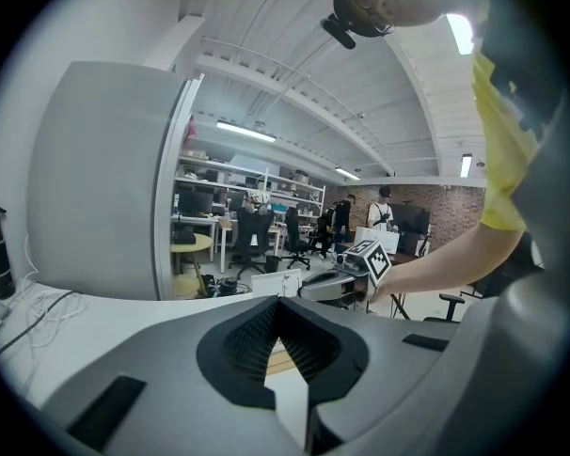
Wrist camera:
Q: Which is farther out, the spot at <181, 181> or the spot at <211, 100>? Answer in a sentence.
A: That's the spot at <181, 181>.
Q: Range to the spot at <382, 238>? Tell me briefly.
A: About 1.42 meters from the camera.
Q: How far does the camera sit from the spot at <394, 206>? Answer in a sentence.
A: The camera is 3.23 meters from the spot at <394, 206>.
Q: What distance is there between the spot at <394, 206> and the spot at <382, 238>? Answer in a sentence.
A: The distance is about 2.66 meters.
Q: How far apart are the spot at <181, 181> and the spot at <211, 100> in real space, point to point? Tell me briefly.
A: Straight line: 1.64 meters.
Q: In the actual world, the spot at <239, 167> is how far from the spot at <340, 144>? Tell me briefly.
A: Roughly 2.32 meters in a straight line.
